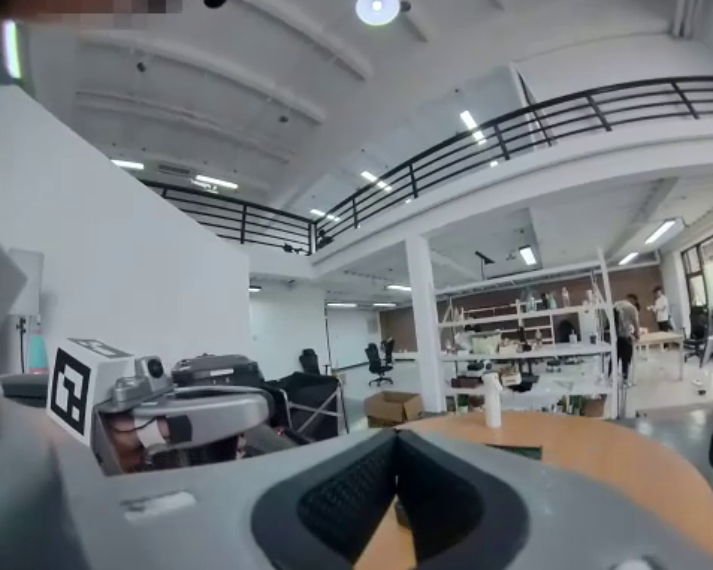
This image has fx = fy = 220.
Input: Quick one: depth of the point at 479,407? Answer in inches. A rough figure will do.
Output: 92in.
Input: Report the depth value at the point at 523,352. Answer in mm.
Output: 1855mm.
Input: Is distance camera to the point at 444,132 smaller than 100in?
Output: No.
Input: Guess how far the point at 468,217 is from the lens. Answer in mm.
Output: 2329mm.
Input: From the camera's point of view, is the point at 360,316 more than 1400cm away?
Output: No.
